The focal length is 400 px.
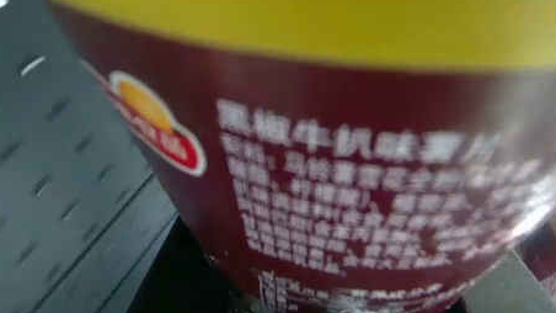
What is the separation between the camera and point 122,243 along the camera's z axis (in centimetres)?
24.6

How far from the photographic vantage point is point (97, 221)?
215 mm

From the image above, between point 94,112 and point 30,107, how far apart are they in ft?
0.103

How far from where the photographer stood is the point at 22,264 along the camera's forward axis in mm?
181

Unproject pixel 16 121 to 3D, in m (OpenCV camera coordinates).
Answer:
(-0.094, -0.013, 0.146)

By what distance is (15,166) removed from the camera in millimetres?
154

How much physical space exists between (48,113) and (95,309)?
0.148 meters

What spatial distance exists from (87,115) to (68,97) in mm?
15

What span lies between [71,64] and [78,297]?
141 millimetres

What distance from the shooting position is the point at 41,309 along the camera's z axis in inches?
8.13

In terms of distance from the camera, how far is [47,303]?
0.682 ft

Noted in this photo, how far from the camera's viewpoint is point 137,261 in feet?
0.890

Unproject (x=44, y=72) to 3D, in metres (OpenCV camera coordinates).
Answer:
(-0.085, -0.031, 0.147)

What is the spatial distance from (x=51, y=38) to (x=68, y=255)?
0.374ft

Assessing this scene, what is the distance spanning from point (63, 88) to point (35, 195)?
0.157 ft

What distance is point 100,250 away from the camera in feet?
0.749

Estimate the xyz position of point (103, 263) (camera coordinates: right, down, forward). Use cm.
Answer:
(-10.1, 6.2, 23.7)

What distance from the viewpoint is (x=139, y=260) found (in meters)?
0.272
